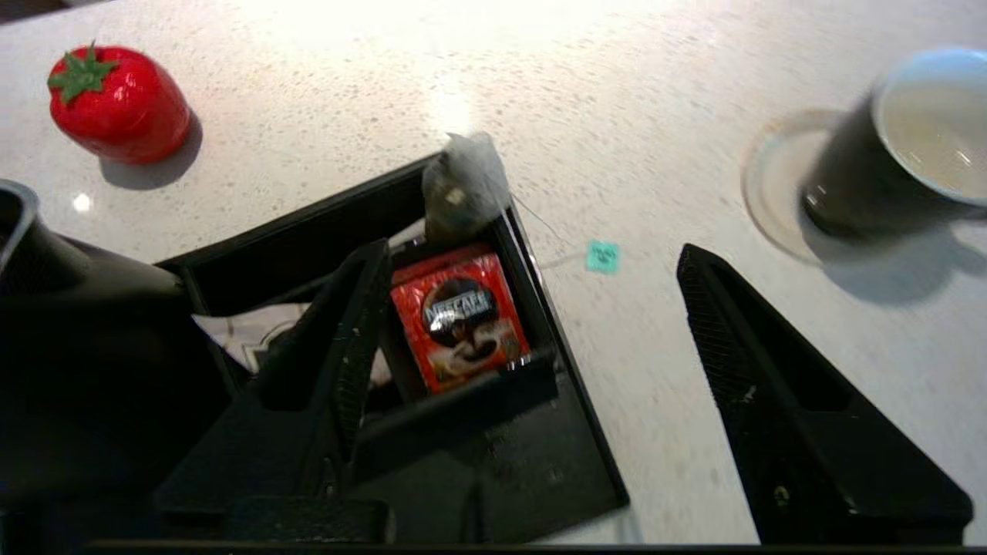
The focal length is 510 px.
- How wide is the tea bag from the gripper's point of view? A rough figure will do. Tell me briefly.
- The tea bag is approximately 4 cm in width.
- Estimate how far from the lens the tea bag is. A rough figure will do. Tell me briefly.
- In this image, the depth of the tea bag is roughly 24 cm.
- The black cup is how far from the tea bag? A rough figure will do. Tell me briefly.
- The straight-line distance between the tea bag and the black cup is 24 cm.
